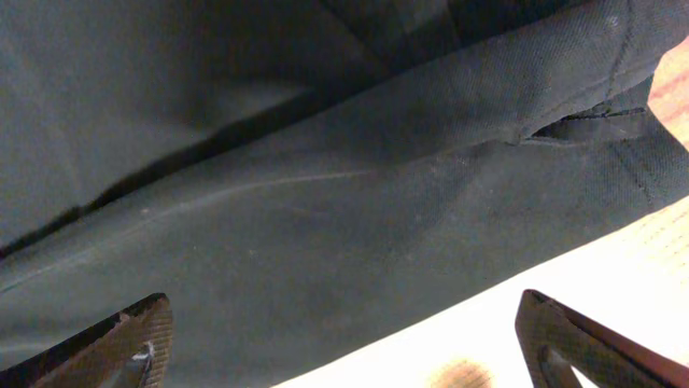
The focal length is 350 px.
The lateral move that lines the hand up with the fabric seen at (405, 193) is 0.029 m right.
The remaining forward travel before the fingers are even with the fabric seen at (405, 193) is 0.073 m.
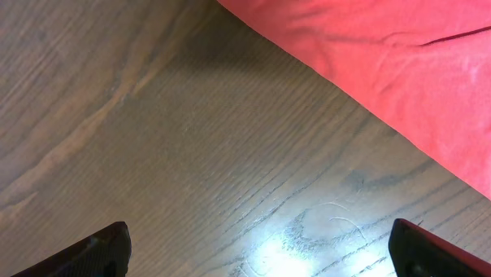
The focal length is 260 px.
The lateral move that lines the hand up with the fabric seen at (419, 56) is 0.130 m right.
The remaining forward travel before the fingers are even with the fabric is 0.151 m.
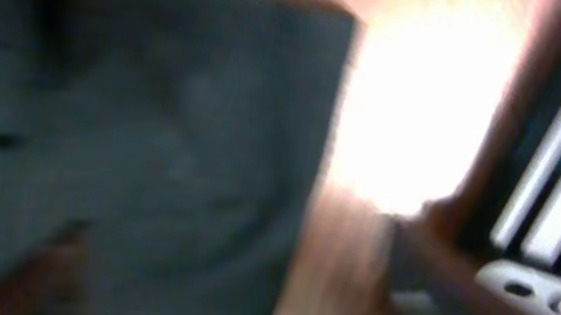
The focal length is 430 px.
The lateral move that lines the hand up with the black fabric seen at (150, 76) is 0.035 m left.
The remaining forward travel before the fingers are even with the black fabric seen at (150, 76) is 0.093 m.
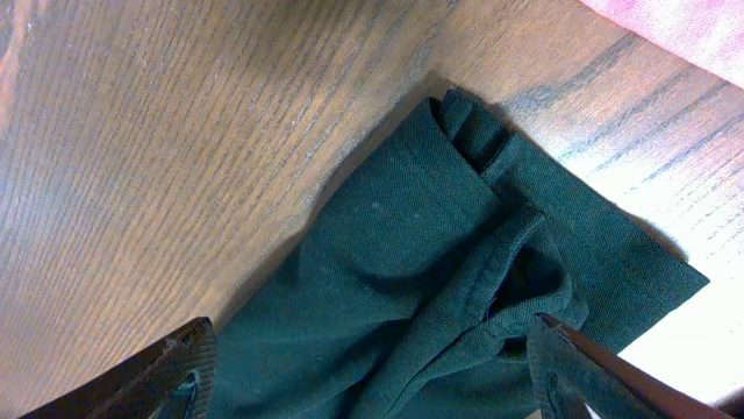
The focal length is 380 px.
The lateral move that lines the hand up with the fabric seen at (463, 240) is 0.039 m right.
The remaining forward travel before the fingers are even with the fabric seen at (463, 240) is 0.066 m.
